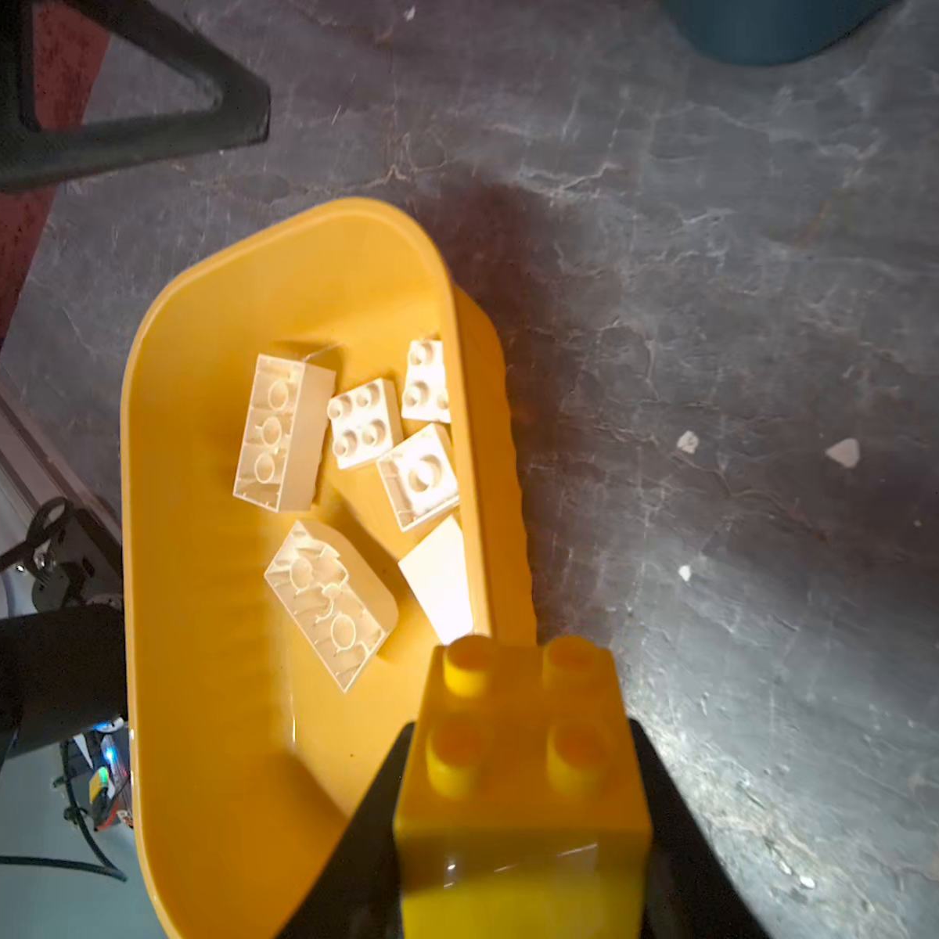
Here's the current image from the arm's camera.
Q: The white lego @ (x=276, y=461) is fixed in place; which horizontal direction should the yellow brick @ (x=521, y=819) be shifted to reach it?
A: Left.
Q: Toward the mustard-yellow container @ (x=260, y=748): must the yellow brick @ (x=521, y=819) shift left or right in the frame?
A: Left.
Q: Is the yellow brick @ (x=521, y=819) supposed to come closer to the camera or go farther from the camera to get to the white lego @ (x=276, y=461)?
A: Farther.
Q: which way does the white lego @ (x=276, y=461) move in the image to get to the mustard-yellow container @ (x=260, y=748), up or down?
A: Down.
Q: Benchmarked against the yellow brick @ (x=521, y=819), is the mustard-yellow container @ (x=260, y=748) farther or closer from the viewer's standpoint?
A: Farther.
Q: Judging by the image, which way, down or up, should the yellow brick @ (x=521, y=819) go to reach the white lego @ (x=276, y=461)?
A: Up.
